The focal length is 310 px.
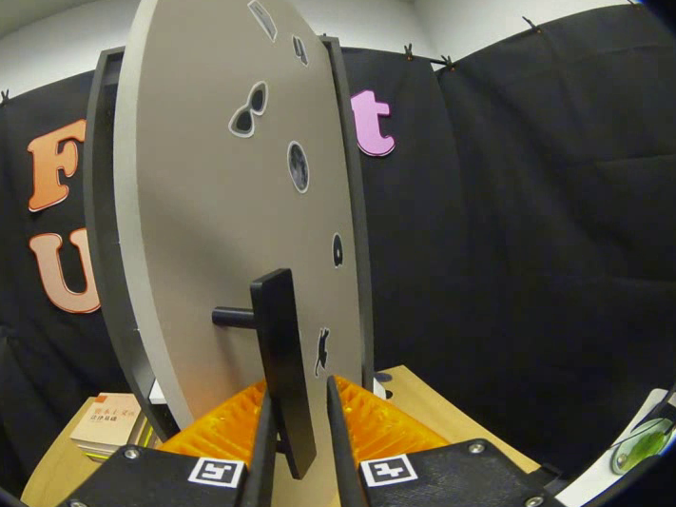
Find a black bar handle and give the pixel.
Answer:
(283, 352)

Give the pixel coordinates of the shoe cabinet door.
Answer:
(217,209)

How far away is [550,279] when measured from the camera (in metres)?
0.890

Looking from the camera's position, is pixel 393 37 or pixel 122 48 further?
pixel 393 37

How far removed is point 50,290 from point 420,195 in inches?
52.21

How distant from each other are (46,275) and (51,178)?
1.183 feet

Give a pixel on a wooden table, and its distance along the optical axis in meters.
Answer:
(435, 414), 0.658 meters

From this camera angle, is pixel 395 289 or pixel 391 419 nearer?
pixel 391 419

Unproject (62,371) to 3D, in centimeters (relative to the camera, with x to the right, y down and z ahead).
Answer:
(-94.5, 49.1, 69.1)

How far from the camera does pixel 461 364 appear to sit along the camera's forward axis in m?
1.207

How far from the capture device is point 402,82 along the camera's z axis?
1.040 meters

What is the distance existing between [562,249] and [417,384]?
675 mm

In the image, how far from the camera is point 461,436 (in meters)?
0.550

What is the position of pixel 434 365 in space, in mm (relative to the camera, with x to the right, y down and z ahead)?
(409, 523, 1165)

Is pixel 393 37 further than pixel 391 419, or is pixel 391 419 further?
pixel 393 37

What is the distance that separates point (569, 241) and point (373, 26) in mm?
1648

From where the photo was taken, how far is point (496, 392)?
3.537 ft

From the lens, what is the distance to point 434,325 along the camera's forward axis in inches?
44.87

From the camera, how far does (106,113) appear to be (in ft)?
0.952

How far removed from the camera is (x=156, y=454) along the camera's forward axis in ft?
0.196
